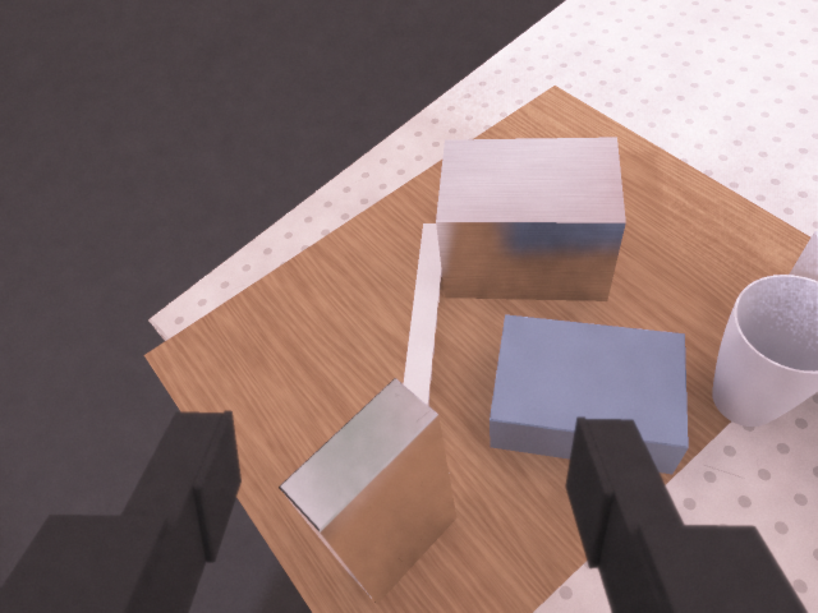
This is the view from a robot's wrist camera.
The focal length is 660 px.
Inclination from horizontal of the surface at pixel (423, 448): 90°
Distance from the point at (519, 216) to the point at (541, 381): 9.9 centimetres
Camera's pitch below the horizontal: 55°
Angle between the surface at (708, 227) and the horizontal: 0°
